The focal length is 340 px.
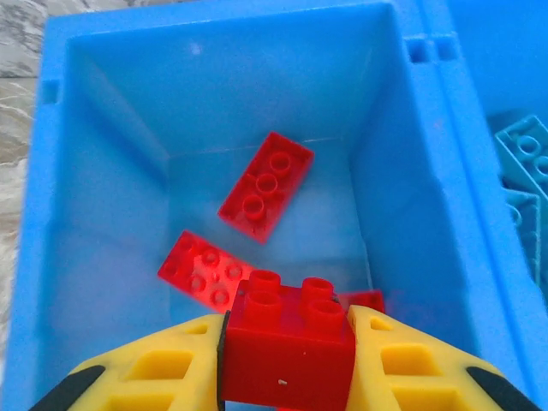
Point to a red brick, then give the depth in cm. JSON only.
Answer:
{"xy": [286, 329], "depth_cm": 7.5}

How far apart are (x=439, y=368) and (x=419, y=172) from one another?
0.079 meters

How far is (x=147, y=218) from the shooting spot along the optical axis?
192 millimetres

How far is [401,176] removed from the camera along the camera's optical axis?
14.1cm

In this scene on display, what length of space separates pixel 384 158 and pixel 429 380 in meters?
0.115

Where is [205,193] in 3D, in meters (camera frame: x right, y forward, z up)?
(-0.049, 0.226, 0.008)

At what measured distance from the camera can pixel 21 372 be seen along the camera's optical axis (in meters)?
0.098

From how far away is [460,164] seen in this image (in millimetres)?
112

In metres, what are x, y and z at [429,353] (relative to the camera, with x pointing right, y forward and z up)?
(0.030, 0.066, -0.029)

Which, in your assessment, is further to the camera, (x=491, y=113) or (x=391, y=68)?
(x=491, y=113)

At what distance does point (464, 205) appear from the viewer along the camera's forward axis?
10.8 centimetres

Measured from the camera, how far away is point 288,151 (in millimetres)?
209

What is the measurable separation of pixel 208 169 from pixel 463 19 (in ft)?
0.536

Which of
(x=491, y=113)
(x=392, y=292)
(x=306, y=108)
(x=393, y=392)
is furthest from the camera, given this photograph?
(x=491, y=113)

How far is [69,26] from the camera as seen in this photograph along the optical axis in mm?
135

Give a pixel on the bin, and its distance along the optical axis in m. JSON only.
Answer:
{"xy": [411, 170], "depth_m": 0.130}

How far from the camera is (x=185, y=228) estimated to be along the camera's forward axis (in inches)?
8.65

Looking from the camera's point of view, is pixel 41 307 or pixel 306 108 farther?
pixel 306 108

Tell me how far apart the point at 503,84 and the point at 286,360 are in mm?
200
